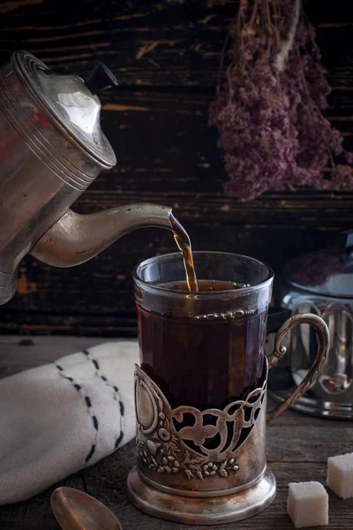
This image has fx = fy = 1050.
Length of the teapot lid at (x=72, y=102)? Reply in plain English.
About 73 mm.
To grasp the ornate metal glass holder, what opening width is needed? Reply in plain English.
Something like 98 mm.
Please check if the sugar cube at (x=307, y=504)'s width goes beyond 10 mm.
Yes
